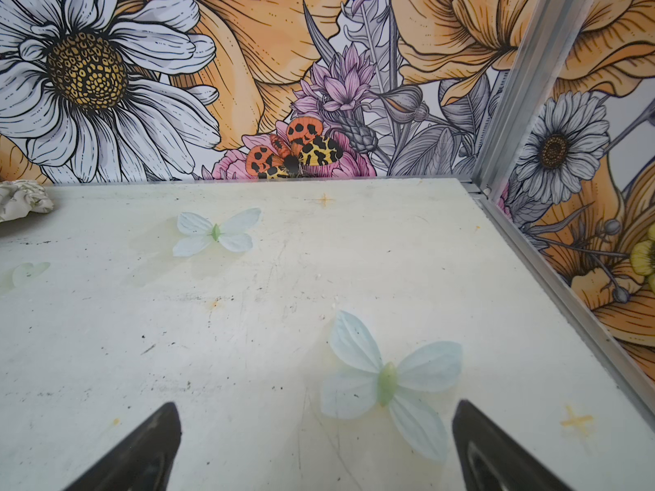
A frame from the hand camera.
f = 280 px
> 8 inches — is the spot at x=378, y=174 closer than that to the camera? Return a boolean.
False
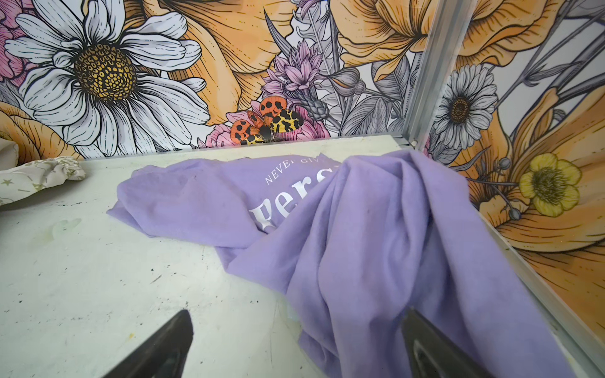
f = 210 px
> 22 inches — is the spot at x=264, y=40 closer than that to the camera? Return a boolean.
True
